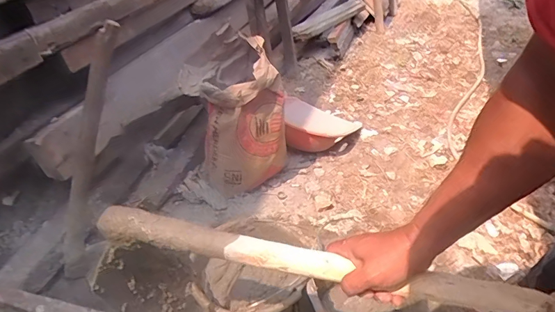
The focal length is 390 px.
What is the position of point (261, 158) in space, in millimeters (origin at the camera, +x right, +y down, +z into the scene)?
(-54, 8, 1369)

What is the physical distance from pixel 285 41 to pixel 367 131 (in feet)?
2.523

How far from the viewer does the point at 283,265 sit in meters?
0.518

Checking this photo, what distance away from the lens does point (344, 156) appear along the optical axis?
1.660 m

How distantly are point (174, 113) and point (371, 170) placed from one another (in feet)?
2.635

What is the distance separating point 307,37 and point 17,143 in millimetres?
1697

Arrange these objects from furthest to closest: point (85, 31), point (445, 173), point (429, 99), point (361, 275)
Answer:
1. point (429, 99)
2. point (445, 173)
3. point (85, 31)
4. point (361, 275)

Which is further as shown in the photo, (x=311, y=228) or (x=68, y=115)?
(x=311, y=228)

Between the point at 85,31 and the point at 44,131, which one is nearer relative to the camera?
the point at 44,131

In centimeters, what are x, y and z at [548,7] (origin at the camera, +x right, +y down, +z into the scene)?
(21.5, -11.8, 31.3)

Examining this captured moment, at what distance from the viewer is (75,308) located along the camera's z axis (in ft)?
3.042

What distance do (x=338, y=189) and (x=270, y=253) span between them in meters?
0.997

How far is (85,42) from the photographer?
4.218 ft

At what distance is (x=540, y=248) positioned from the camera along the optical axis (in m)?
1.258

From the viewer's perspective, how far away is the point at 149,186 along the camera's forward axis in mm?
1408

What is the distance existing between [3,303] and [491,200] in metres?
1.085

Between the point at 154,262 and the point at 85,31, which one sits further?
the point at 85,31

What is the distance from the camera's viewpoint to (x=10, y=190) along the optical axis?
1.389 meters

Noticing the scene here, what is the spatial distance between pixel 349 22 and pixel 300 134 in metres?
1.413

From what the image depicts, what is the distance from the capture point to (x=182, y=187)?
4.682 ft

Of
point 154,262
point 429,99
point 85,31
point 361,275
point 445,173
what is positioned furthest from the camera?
point 429,99

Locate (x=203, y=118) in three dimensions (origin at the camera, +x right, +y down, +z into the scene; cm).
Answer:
(-29.4, -14.8, 156.5)

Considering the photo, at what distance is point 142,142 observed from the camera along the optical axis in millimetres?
1434
